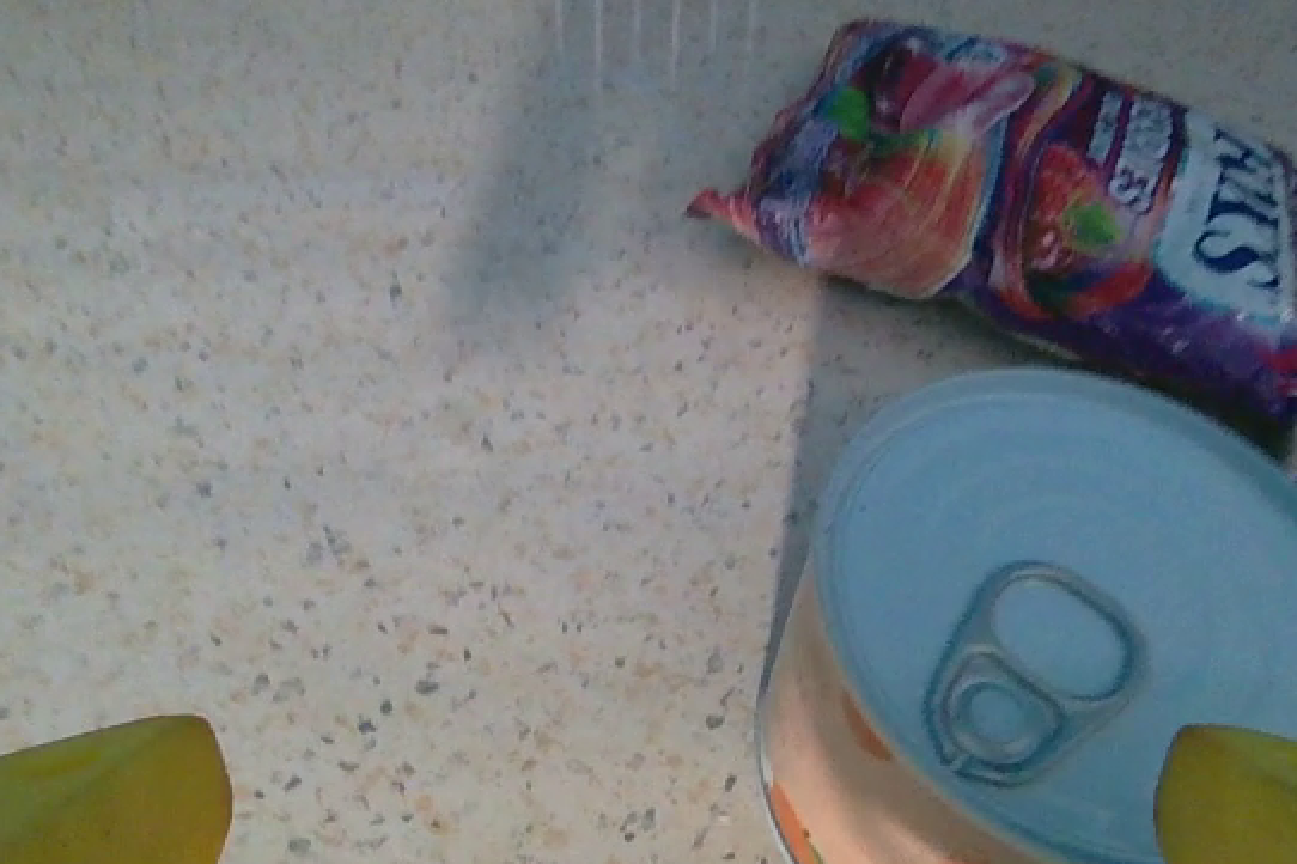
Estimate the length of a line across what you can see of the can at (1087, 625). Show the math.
Actual size ~ 9.3 cm
Edge pixels: (786, 848), (1286, 478)
Apparent size = sqrt((1286 - 786)**2 + (848 - 478)**2) = 622 px
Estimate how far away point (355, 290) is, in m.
0.24
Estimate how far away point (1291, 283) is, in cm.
21.3
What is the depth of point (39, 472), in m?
0.20
